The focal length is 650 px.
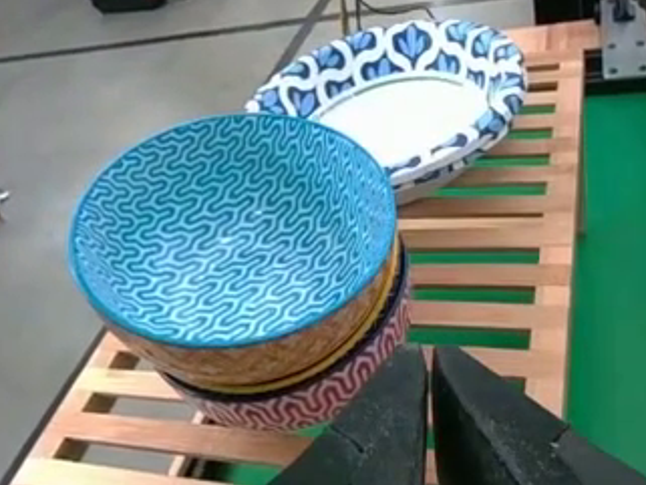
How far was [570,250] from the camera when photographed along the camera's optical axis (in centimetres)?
32.4

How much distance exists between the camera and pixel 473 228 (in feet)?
1.165

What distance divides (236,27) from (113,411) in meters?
3.250

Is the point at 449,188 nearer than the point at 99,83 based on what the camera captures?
Yes

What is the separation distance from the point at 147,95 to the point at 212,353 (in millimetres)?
3013

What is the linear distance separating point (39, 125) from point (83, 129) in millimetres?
312

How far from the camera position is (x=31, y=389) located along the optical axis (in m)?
1.859

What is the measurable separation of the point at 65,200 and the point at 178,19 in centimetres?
152.3

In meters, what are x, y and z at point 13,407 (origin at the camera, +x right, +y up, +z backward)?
(-0.845, -0.454, -1.827)

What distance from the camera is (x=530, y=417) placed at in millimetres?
75

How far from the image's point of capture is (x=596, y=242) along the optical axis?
0.543 m

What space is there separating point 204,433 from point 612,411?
28.3 centimetres

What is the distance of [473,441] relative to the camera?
2.92 inches

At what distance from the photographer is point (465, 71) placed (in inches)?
16.84

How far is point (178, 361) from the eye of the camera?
0.216 m

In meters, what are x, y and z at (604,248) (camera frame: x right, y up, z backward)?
(0.239, -0.005, -0.537)

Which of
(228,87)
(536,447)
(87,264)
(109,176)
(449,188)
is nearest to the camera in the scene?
(536,447)

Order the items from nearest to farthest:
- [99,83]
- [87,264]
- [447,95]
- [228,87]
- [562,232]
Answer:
[87,264] → [562,232] → [447,95] → [228,87] → [99,83]

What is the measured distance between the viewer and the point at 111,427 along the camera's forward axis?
0.328 metres

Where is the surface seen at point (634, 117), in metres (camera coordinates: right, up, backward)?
(0.320, 0.128, -0.649)

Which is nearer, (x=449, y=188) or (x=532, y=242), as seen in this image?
(x=532, y=242)

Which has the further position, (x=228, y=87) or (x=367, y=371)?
(x=228, y=87)

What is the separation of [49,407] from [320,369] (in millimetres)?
1757
